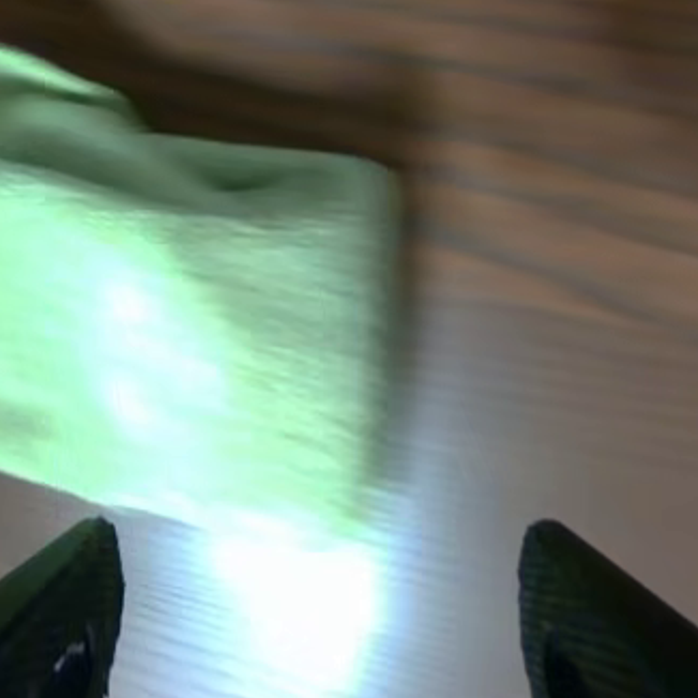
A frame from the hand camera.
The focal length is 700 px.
The cloth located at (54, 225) is located 11 cm from the end effector's fingertips.
